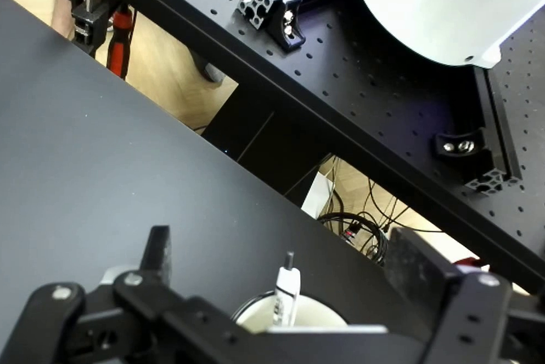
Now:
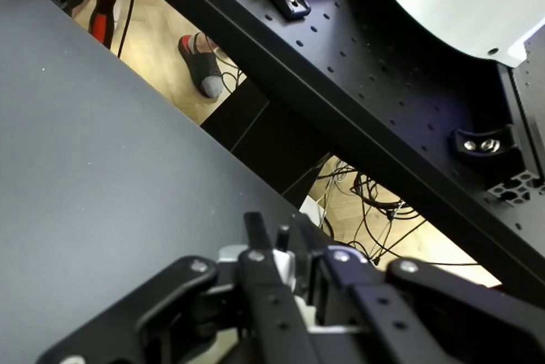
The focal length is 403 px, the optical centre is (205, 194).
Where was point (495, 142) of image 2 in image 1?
[470, 143]
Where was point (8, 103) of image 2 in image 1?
[64, 150]
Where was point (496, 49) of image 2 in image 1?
[472, 56]
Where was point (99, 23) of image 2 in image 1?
[117, 51]
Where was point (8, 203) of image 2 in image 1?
[77, 234]
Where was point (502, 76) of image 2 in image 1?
[477, 77]
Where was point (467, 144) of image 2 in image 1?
[446, 146]
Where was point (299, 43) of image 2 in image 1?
[297, 73]
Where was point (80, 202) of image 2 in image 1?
[131, 226]
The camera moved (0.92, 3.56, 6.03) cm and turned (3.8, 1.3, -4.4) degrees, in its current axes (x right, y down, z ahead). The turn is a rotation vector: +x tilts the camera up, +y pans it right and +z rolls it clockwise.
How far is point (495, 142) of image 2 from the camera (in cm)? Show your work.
Match in image 1: (470, 143)
Lens distortion: small
Corrected for the turn = (470, 143) rotated by (-3.8, -1.3, 4.4) degrees = (458, 190)
Disparity in y = 190 - 142 = 48 px
Pixels from centre = 190 - 194 = -4 px
Depth = (focal length * move down - pixels from centre * move ahead) / disparity = (403 * 3.56 - (-4) * 6.03) / 48 = (1434.68 - (-24.12)) / 48 = 1458.8 / 48 = 30.4 cm
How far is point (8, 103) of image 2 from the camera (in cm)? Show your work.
Match in image 1: (64, 150)
Lens distortion: small
Corrected for the turn = (64, 150) rotated by (-3.8, -1.3, 4.4) degrees = (57, 166)
Disparity in y = 166 - 103 = 63 px
Pixels from centre = 166 - 194 = -28 px
Depth = (focal length * move down - pixels from centre * move ahead) / disparity = (403 * 3.56 - (-28) * 6.03) / 63 = (1434.68 - (-168.84)) / 63 = 1603.52 / 63 = 25.5 cm
